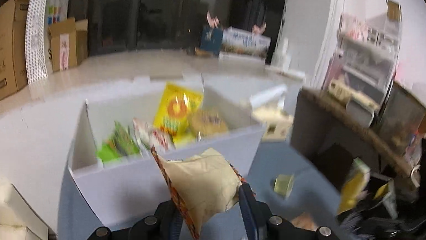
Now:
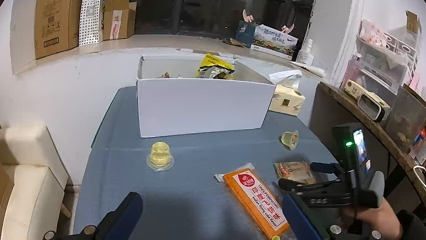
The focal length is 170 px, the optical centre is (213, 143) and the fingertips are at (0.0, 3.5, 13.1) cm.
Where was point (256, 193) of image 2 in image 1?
out of view
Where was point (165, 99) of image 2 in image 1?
[118, 190]
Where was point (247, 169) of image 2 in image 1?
out of view
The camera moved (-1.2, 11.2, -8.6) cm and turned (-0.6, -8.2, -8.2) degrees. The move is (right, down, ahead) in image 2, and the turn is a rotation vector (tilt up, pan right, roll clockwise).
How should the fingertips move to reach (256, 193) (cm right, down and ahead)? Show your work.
Same point in image 1: out of view, so can't triangulate
Estimated depth: about 24.0 cm
Right of the camera: about 6.4 cm
Down from the camera: about 7.5 cm
From the fingertips = (right, down, depth) - fingertips = (6.4, 7.5, 24.0) - (0.0, 3.5, 13.1) = (6.4, 4.0, 10.9) cm
Would closing now pinch that exact spot? no
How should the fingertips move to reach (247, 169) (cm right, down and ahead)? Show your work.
Same point in image 1: out of view, so can't triangulate
Estimated depth: about 28.3 cm
Right of the camera = (x - centre x) * depth / focal length = (247 - 213) * 28.3 / 170 = 5.7 cm
Down from the camera = (y - centre y) * depth / focal length = (169 - 143) * 28.3 / 170 = 4.3 cm
From the fingertips = (right, down, depth) - fingertips = (5.7, 4.3, 28.3) - (0.0, 3.5, 13.1) = (5.7, 0.8, 15.2) cm
Would closing now pinch that exact spot? no
